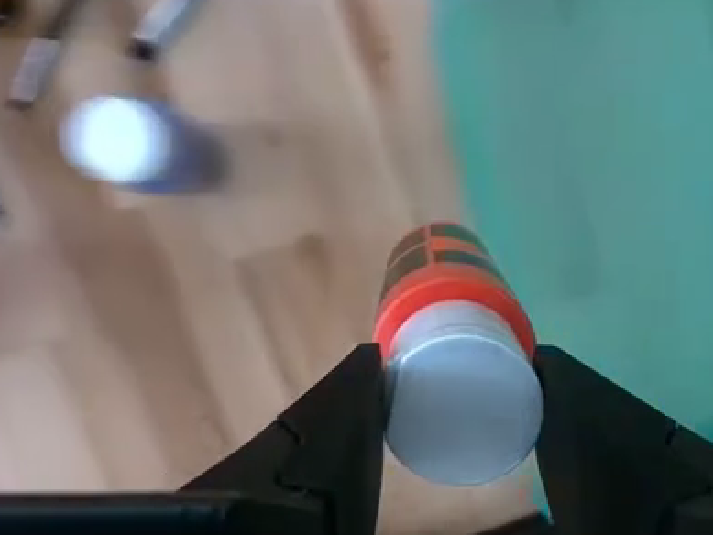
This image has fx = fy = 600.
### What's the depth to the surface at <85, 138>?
19.5 cm

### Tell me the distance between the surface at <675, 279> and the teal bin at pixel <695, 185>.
5.0 cm

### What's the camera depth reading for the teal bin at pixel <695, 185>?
29.7 cm

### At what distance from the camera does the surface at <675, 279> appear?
30.3 cm

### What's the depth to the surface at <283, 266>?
29.9 cm

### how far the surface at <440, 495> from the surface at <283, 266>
14.9 cm

